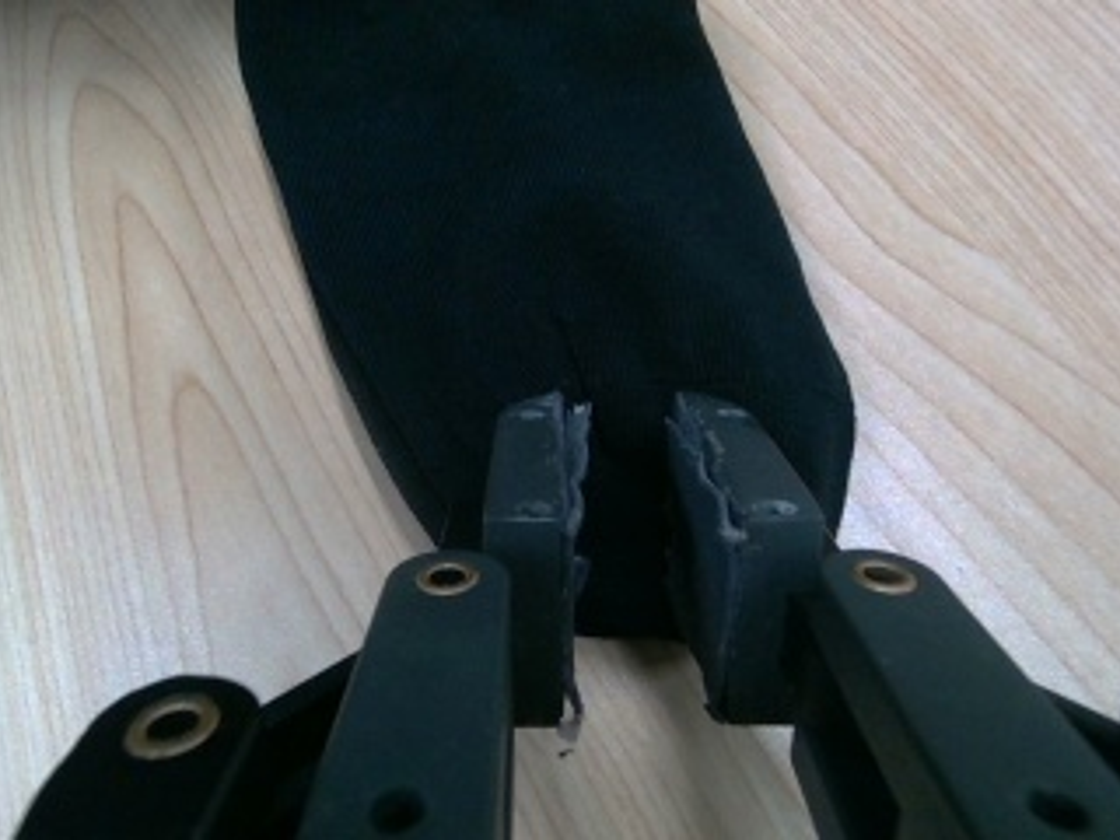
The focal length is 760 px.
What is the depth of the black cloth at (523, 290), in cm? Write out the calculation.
Real size ≈ 7.5 cm
Edge pixels: (342, 365), (769, 190)
Size in pixels = √((769 − 342)² + (365 − 190)²) = 461 px
Distance = focal length × real size / size in pixels = 760 × 7.5 / 461 = 12.4 cm
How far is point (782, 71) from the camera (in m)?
0.15
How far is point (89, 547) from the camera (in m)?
0.12
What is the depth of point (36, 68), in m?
0.18
